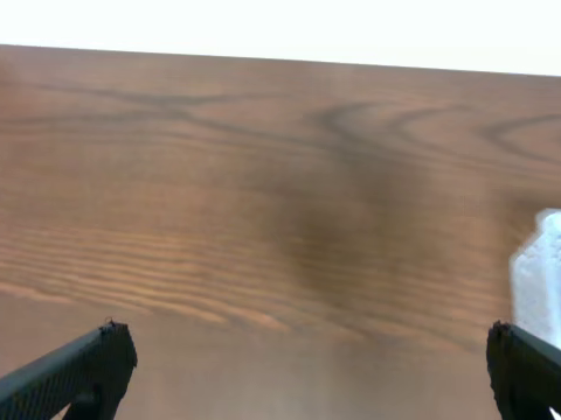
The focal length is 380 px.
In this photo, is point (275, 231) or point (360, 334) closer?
point (360, 334)

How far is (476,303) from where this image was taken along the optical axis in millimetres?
352

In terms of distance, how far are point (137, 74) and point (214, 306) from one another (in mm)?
347

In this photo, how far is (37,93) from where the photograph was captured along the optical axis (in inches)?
20.99

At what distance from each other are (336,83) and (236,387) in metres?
0.376

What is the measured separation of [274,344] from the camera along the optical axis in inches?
14.00

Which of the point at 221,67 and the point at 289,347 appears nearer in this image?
the point at 289,347

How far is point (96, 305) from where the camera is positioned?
390mm

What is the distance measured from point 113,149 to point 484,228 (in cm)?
43.8

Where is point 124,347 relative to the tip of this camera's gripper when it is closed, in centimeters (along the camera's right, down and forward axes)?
(-4.4, 0.0, 0.2)

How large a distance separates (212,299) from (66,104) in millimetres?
344

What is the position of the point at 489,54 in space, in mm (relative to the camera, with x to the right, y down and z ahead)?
(260, -194, 453)

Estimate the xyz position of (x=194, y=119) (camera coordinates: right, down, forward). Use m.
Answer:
(-0.107, -0.114, 0.487)

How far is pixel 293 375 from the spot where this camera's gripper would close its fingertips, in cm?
27.3

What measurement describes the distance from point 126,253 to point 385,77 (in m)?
0.380

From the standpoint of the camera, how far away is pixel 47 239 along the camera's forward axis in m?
0.430

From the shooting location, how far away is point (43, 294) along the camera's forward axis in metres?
0.401

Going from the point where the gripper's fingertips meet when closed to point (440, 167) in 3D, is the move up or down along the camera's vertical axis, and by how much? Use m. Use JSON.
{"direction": "up", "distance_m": 0.083}

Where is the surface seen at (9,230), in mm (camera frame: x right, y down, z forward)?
(-301, 23, 440)

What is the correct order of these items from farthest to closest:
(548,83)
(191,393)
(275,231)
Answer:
(548,83) → (275,231) → (191,393)

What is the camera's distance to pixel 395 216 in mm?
401

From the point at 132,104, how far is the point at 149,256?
21.9 centimetres

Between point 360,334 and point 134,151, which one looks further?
point 134,151

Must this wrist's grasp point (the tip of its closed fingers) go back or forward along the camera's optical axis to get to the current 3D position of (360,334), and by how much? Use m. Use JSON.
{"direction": "forward", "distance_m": 0.256}

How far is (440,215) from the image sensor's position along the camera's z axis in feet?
1.302

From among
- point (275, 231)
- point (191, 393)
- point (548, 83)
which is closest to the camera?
point (191, 393)

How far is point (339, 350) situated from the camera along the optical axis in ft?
1.139
